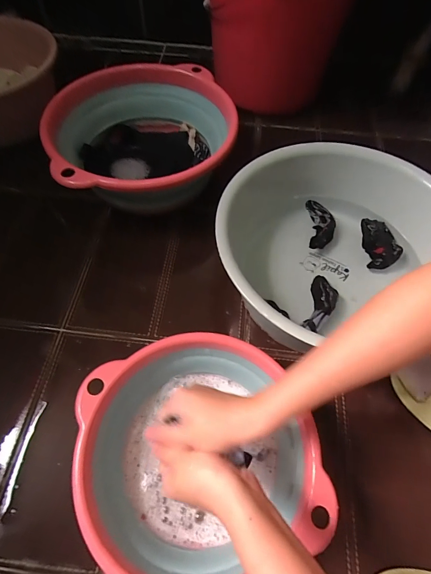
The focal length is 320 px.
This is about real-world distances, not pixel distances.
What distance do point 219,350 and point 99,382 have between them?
159 mm

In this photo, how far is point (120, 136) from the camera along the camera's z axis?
0.709 meters

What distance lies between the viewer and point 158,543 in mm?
364

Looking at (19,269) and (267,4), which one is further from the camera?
(19,269)

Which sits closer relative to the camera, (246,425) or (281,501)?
(246,425)

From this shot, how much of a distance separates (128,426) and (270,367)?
21.0 cm

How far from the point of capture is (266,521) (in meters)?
0.239

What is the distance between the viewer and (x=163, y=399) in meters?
0.459

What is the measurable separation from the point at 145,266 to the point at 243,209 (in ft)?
0.934

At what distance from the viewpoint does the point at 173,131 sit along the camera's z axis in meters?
0.732

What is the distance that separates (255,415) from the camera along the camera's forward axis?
0.951ft

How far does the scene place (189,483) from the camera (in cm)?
27.6

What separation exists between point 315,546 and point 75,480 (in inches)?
9.97

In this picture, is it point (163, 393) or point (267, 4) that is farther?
point (267, 4)

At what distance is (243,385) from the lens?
0.461 metres

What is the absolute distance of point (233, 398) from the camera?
0.318 m

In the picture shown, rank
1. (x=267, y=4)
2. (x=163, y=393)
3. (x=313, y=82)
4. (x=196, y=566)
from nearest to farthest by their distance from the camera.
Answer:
1. (x=196, y=566)
2. (x=163, y=393)
3. (x=267, y=4)
4. (x=313, y=82)

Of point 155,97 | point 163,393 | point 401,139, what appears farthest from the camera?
point 401,139

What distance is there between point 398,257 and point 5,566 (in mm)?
715

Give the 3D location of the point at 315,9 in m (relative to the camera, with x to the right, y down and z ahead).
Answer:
(0.201, -0.561, 0.651)

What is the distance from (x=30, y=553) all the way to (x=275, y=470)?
31.5 centimetres

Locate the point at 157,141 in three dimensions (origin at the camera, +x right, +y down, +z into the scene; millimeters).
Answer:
(-128, -321, 709)

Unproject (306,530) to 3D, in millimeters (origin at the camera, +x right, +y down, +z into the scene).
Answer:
(92, 247, 327)
